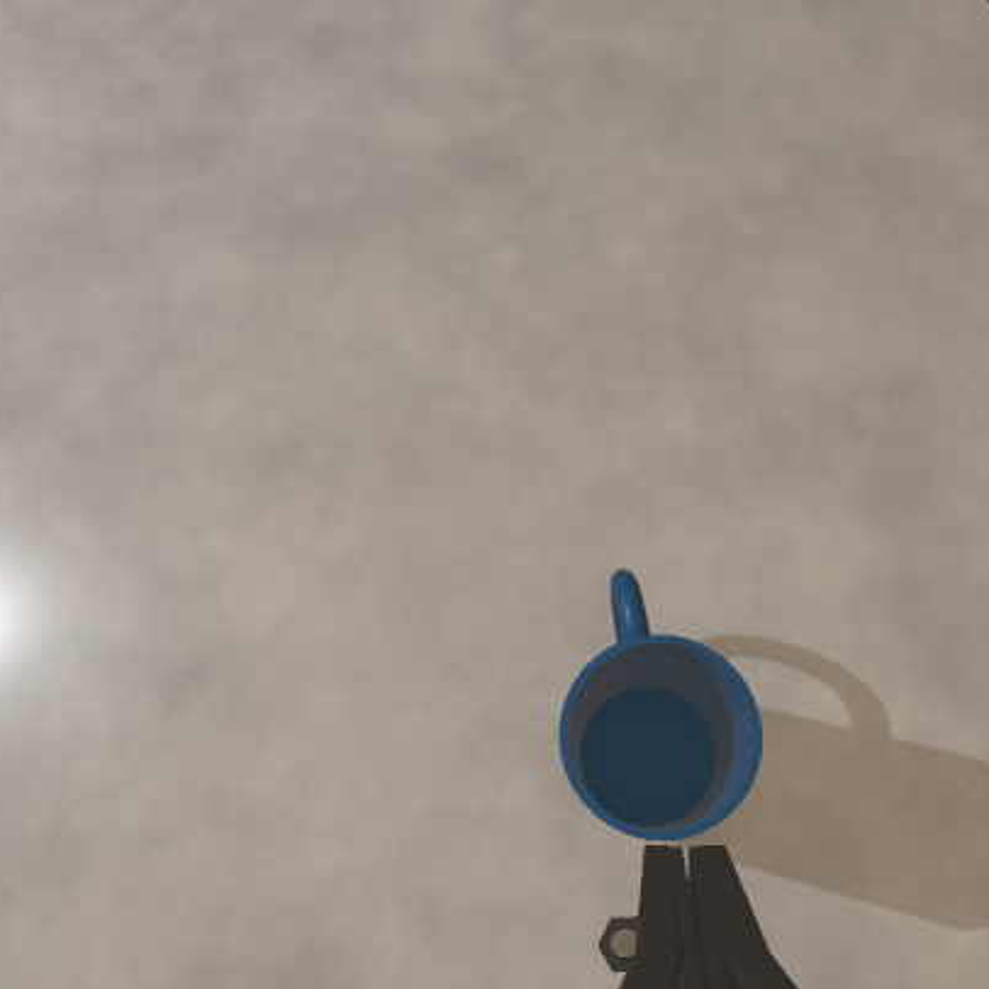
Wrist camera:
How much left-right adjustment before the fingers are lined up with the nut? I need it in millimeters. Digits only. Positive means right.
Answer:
-14
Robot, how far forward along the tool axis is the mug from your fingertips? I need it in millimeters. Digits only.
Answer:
214
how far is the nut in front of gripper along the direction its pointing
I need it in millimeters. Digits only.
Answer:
169
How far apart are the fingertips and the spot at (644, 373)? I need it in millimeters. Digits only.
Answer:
322
